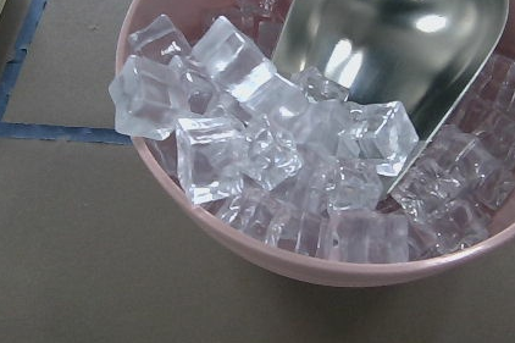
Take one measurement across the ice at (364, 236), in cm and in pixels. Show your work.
Physical size ≈ 3.6 cm
Edges: (320, 236), (406, 236)
Apparent size = 406 - 320 = 86 px
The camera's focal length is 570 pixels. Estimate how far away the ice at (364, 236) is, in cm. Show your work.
Distance = focal length · physical size / apparent size = 570 · 3.6 / 86 = 23.9 cm
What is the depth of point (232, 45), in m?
0.26
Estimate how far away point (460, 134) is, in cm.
26.8
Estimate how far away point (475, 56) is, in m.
0.25
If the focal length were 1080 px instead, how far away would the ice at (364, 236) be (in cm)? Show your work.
Distance = focal length · physical size / apparent size = 1080 · 3.6 / 86 = 45.2 cm
